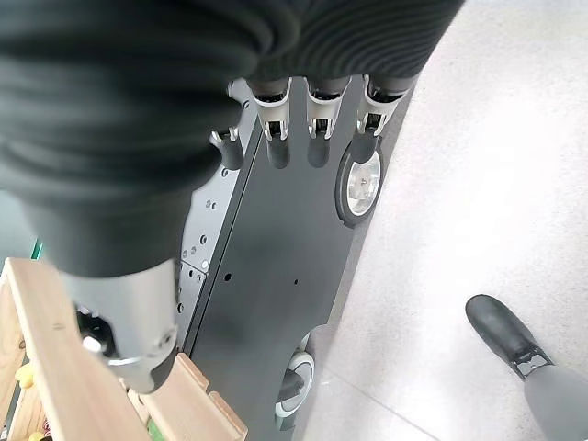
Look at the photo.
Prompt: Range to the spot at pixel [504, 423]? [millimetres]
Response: 483 millimetres or so.

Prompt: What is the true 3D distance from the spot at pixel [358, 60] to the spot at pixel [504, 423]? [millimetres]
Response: roughly 649 millimetres

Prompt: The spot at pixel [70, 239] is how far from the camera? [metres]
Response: Roughly 0.06 metres from the viewpoint.

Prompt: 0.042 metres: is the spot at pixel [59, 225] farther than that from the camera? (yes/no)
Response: Yes

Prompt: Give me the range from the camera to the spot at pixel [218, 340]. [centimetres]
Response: 41 centimetres.

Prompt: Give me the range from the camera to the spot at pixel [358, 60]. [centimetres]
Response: The depth is 8 centimetres.

